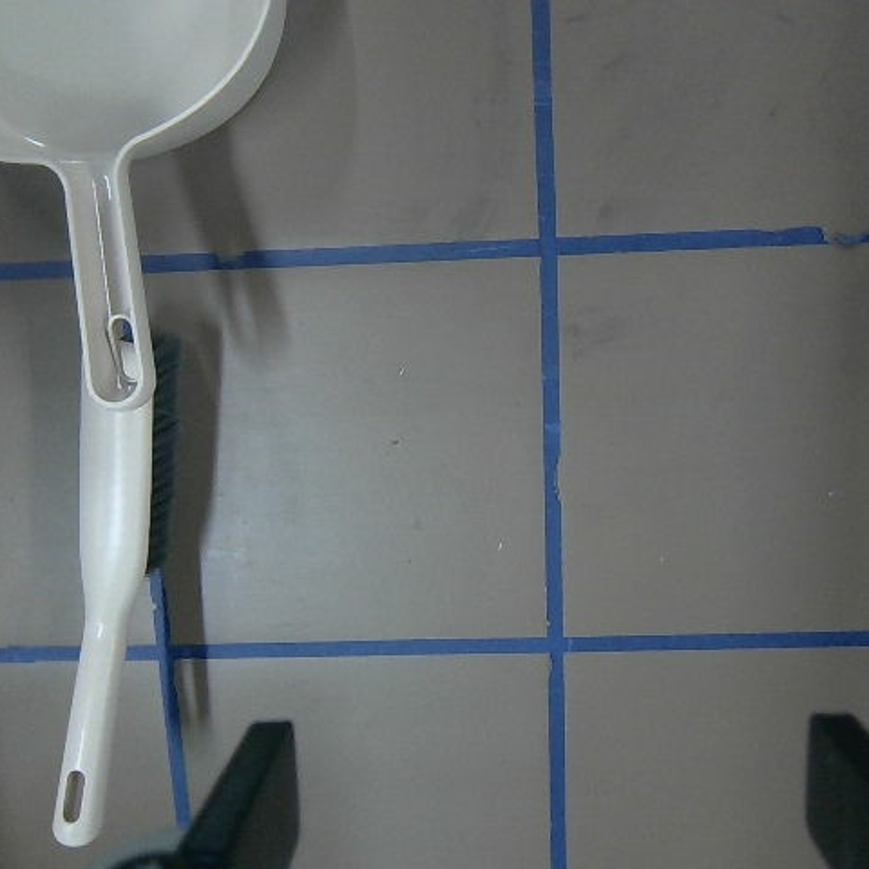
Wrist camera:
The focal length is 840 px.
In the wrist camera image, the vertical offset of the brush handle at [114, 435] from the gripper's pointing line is 1.1 inches up.
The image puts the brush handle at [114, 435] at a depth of 17.4 inches.
